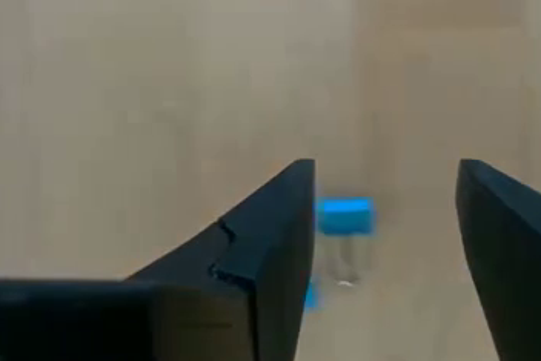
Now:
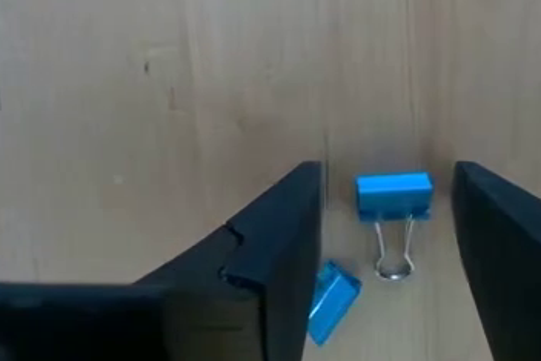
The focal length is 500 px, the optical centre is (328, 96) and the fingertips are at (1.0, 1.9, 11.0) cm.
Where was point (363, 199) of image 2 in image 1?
[322, 217]
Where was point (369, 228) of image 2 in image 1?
[327, 241]
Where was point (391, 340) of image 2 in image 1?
[347, 340]
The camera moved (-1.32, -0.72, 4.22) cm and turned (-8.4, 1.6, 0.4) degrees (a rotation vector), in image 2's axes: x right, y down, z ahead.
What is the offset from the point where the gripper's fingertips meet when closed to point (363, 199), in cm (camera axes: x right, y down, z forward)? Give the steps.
Same point in image 1: (322, 217)
Lens distortion: small
Without the rotation = (322, 217) rotated by (8.4, -1.6, -0.4) degrees = (309, 142)
Shift in y = 142 - 199 = -57 px
Pixels from centre = 142 - 96 = 46 px
Depth = (focal length · move down - pixels from centre · move ahead) / shift = (500 · (-0.72) - 46 · 4.22) / (-57) = (-360 - 194.12) / (-57) = -554.12 / (-57) = 9.7 cm
Right of the camera = (x - centre x) · depth / focal length = (363 - 328) · 9.7 / 500 = 0.7 cm
Down from the camera = (y - centre y) · depth / focal length = (199 - 96) · 9.7 / 500 = 2.0 cm
From the fingertips = (right, down, depth) - fingertips = (0.7, 2.0, 9.7) - (1.0, 1.9, 11.0) = (-0.3, 0.1, -1.3) cm
Would the fingertips close on that exact spot? yes
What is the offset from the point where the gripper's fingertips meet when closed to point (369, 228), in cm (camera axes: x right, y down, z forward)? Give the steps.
Same point in image 1: (327, 241)
Lens distortion: small
Without the rotation = (327, 241) rotated by (8.4, -1.6, -0.4) degrees = (314, 164)
Shift in y = 164 - 228 = -64 px
Pixels from centre = 164 - 96 = 68 px
Depth = (focal length · move down - pixels from centre · move ahead) / shift = (500 · (-0.72) - 68 · 4.22) / (-64) = (-360 - 286.96) / (-64) = -646.96 / (-64) = 10.1 cm
Right of the camera = (x - centre x) · depth / focal length = (369 - 328) · 10.1 / 500 = 0.8 cm
Down from the camera = (y - centre y) · depth / focal length = (228 - 96) · 10.1 / 500 = 2.7 cm
From the fingertips = (right, down, depth) - fingertips = (0.8, 2.7, 10.1) - (1.0, 1.9, 11.0) = (-0.2, 0.8, -0.9) cm
Would the fingertips close on that exact spot? yes
